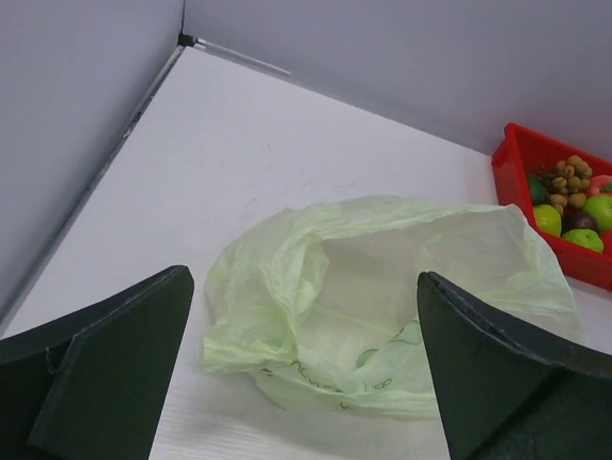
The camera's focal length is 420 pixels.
- Would you say the bag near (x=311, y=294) is less than 57 centimetres from the gripper's fingertips? Reply YES or NO.
- YES
